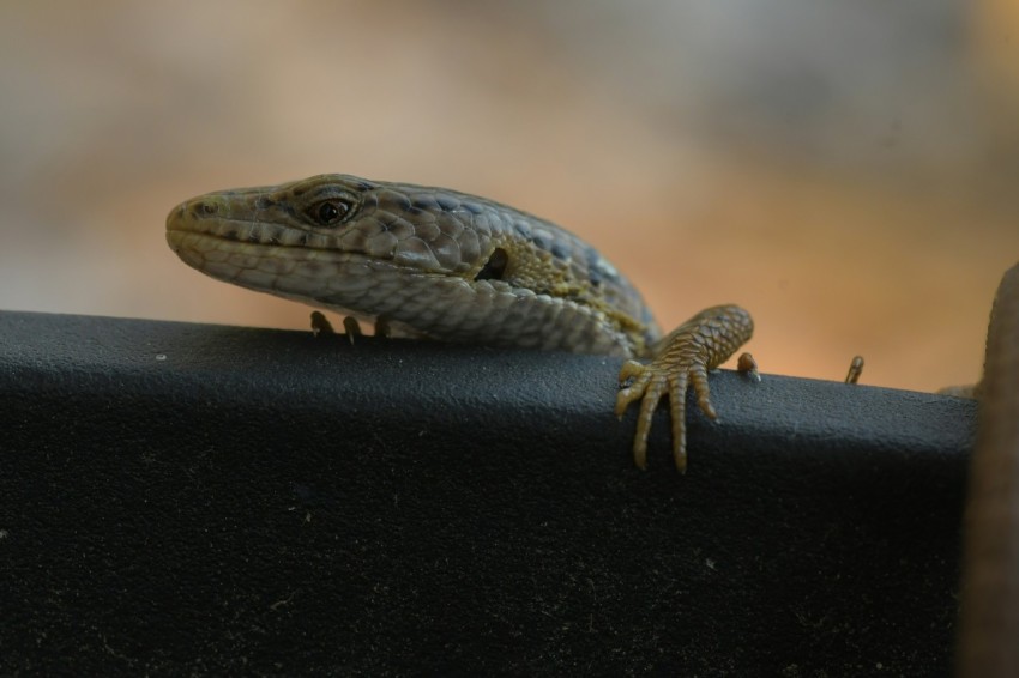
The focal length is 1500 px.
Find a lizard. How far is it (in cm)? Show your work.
Location: (459, 279)
Edge pixels: (181, 203), (757, 370)
Apparent span = sqrt((757 - 181)^2 + (370 - 203)^2) = 600 px
Actual span ≈ 4.2 cm
Depth = focal length * actual span / apparent span = 1500 * 4.2 / 600 = 10.5 cm
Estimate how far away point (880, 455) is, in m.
0.087
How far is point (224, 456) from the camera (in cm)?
9.1
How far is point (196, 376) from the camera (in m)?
0.092
